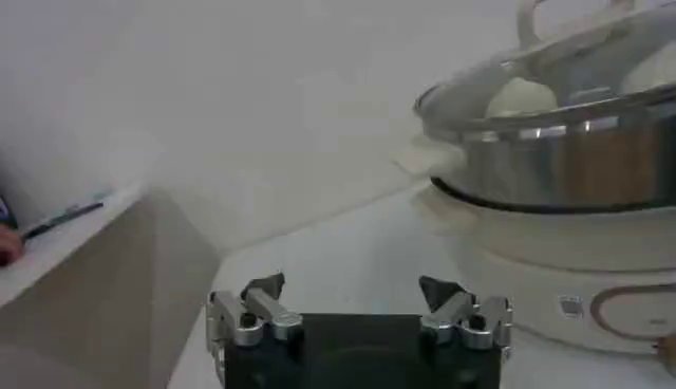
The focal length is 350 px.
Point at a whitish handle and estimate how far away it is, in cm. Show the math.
Pixel: (449, 219)
Opposite edges: (432, 230), (452, 200)
Size in pixels = √((452 - 432)² + (230 - 200)²) = 36 px
Actual size ≈ 3.3 cm
Depth = focal length · actual size / size in pixels = 350 · 3.3 / 36 = 32.1 cm
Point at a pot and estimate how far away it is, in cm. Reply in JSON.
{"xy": [550, 123], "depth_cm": 20.8}
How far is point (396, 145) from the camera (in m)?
0.692
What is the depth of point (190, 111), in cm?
65.2
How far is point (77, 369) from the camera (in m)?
0.853
